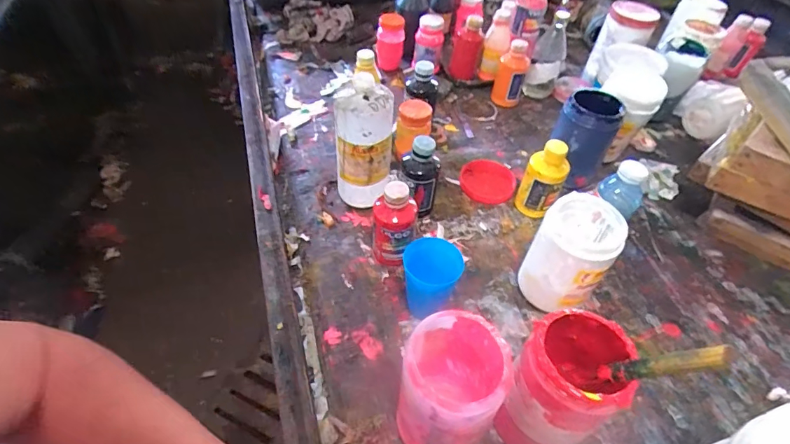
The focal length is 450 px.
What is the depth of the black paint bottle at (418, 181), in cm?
67.9
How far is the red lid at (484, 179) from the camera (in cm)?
77.2
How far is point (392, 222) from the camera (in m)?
0.59
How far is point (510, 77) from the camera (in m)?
0.88
